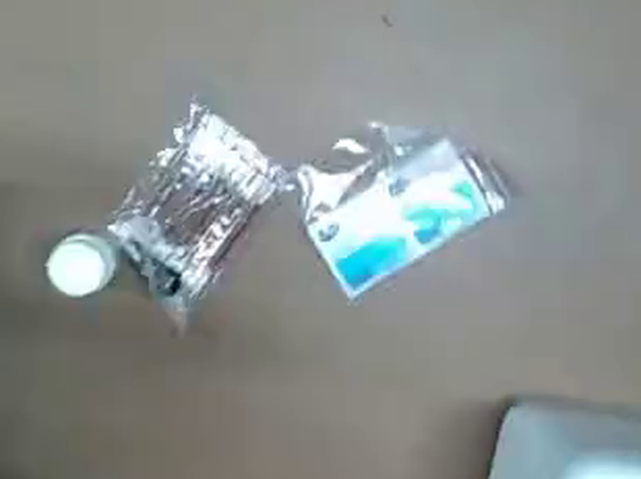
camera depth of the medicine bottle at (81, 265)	429 mm
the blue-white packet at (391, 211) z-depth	496 mm
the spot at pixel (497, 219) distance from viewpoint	500 mm
